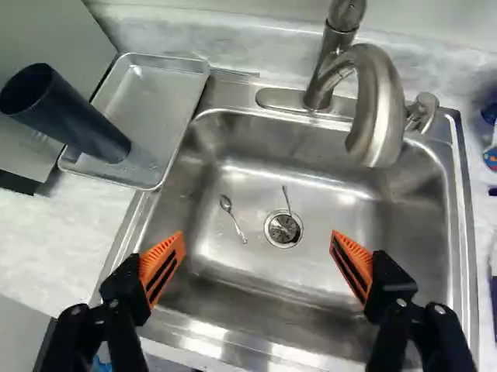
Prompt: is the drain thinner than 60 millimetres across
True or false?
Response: False.

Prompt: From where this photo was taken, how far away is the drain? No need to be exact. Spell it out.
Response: Five hundred thirty-seven millimetres.

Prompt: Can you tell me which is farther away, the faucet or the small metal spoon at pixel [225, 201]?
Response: The small metal spoon.

